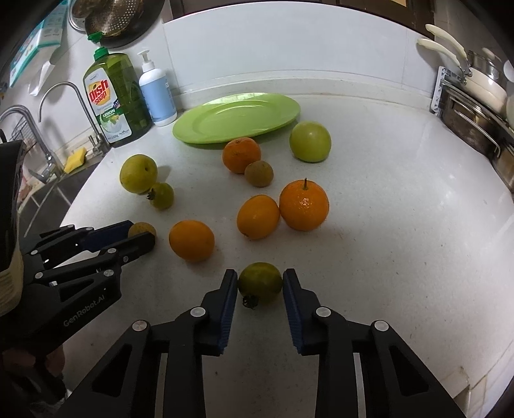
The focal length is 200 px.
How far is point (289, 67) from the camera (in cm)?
35.0
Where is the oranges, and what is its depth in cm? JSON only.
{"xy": [191, 240], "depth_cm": 13.7}
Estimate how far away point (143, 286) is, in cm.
14.4
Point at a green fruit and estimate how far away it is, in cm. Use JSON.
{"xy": [260, 286], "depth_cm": 11.5}
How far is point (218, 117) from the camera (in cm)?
32.8
